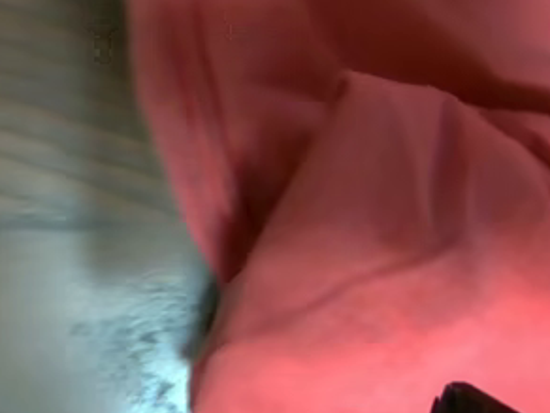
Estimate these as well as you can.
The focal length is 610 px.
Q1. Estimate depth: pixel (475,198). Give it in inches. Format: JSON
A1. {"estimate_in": 4.8}

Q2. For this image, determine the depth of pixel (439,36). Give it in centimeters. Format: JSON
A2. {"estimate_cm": 15.6}

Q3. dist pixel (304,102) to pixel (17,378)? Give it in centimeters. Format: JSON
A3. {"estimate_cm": 10.8}

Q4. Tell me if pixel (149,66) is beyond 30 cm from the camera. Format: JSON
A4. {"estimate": false}

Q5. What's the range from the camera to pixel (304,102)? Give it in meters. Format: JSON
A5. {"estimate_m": 0.155}

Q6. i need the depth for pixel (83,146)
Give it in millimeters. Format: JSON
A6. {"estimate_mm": 152}

